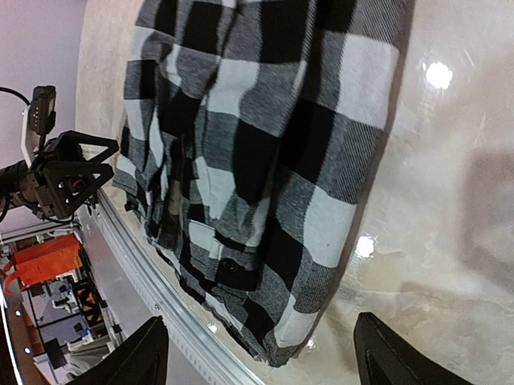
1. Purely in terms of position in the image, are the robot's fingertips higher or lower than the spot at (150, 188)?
Lower
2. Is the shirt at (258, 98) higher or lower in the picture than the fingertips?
Higher
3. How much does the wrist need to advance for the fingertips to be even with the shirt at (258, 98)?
Approx. 90 mm
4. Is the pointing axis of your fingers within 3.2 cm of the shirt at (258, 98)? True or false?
False
